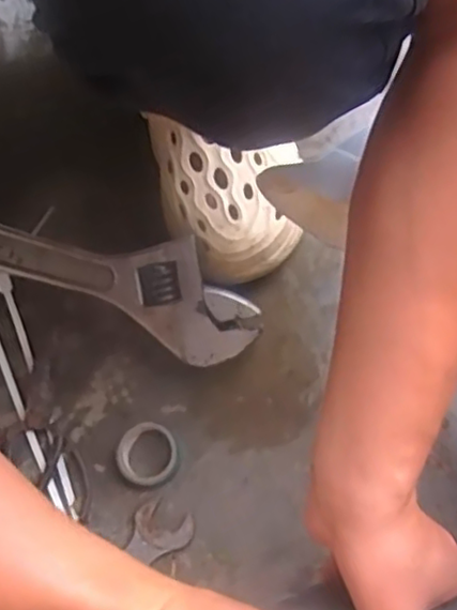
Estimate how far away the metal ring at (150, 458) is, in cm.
53.8
